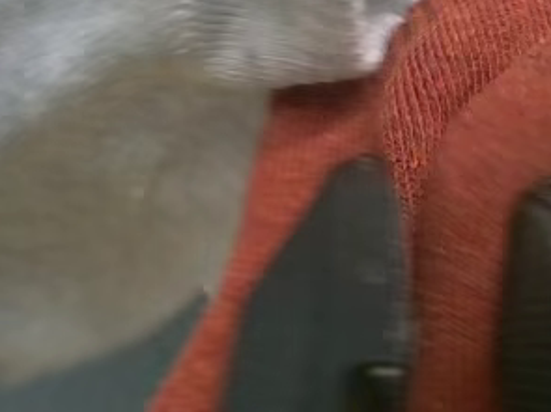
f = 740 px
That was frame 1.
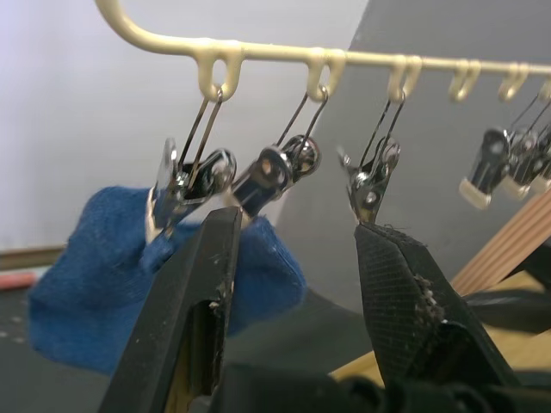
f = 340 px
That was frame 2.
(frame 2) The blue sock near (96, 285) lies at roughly 12 cm from the camera.
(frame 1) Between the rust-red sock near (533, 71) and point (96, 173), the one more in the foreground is the rust-red sock near (533, 71).
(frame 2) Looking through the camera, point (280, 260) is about 10 cm away.
